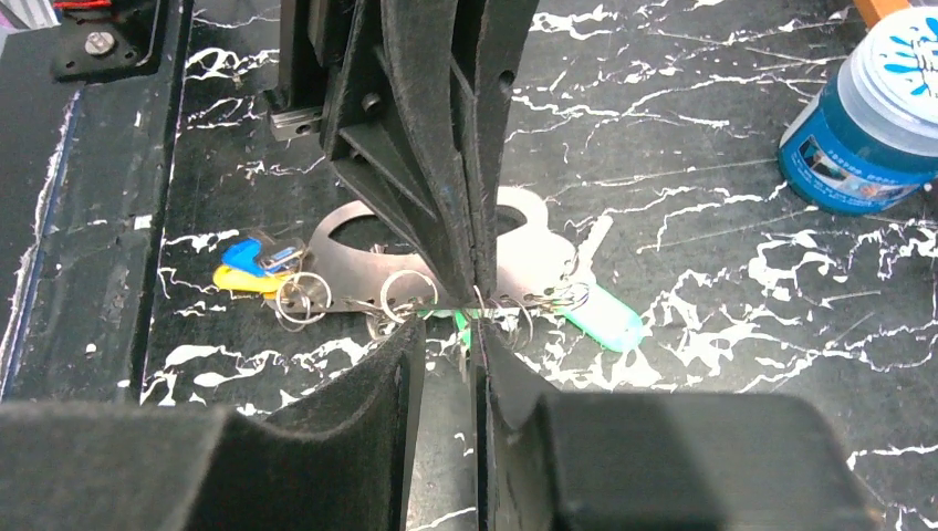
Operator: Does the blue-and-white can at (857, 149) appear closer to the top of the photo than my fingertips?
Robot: Yes.
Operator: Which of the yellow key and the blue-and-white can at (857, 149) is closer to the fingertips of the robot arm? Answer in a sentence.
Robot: For the yellow key versus the blue-and-white can, the item nearer the tool tip is the yellow key.
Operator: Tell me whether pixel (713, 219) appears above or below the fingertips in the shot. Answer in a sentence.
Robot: Pixel (713, 219) appears above the fingertips in the shot.
